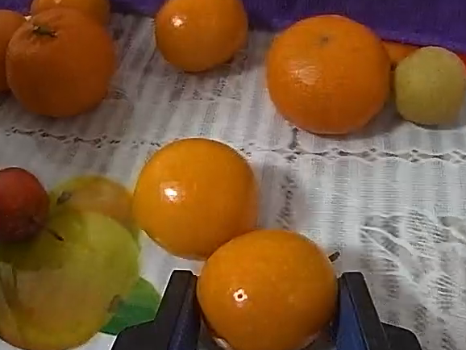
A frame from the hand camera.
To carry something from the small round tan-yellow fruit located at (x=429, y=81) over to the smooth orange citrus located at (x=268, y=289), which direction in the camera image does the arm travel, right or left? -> left
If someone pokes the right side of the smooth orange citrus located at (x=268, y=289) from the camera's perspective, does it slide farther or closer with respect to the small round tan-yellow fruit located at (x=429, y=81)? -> farther
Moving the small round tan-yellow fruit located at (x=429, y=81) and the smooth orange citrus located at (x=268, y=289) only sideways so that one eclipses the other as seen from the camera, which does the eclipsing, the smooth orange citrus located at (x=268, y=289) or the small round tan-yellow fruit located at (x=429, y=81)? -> the smooth orange citrus
